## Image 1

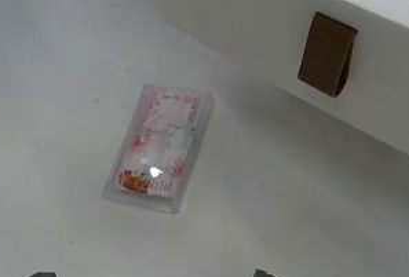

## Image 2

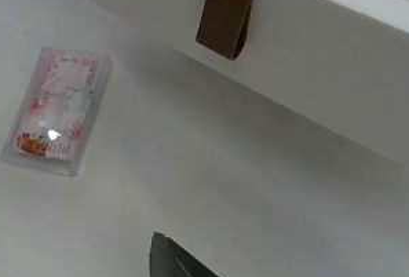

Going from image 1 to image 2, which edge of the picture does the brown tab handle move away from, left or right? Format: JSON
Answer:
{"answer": "right"}
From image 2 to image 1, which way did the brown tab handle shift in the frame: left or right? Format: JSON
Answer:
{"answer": "right"}
